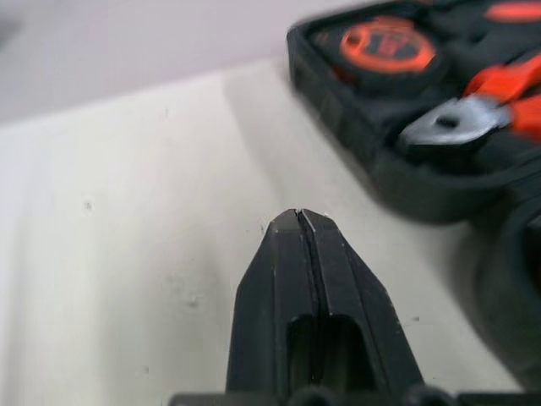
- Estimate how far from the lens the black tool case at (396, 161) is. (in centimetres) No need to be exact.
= 12
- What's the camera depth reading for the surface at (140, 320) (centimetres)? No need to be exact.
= 11
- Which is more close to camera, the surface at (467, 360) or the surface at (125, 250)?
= surface at (467, 360)
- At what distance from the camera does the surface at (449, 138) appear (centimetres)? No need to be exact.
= 12
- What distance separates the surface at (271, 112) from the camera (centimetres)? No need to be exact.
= 16
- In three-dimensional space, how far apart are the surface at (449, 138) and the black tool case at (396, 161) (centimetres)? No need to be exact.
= 2
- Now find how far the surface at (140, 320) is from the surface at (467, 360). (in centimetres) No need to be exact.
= 10
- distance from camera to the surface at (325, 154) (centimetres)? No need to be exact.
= 15
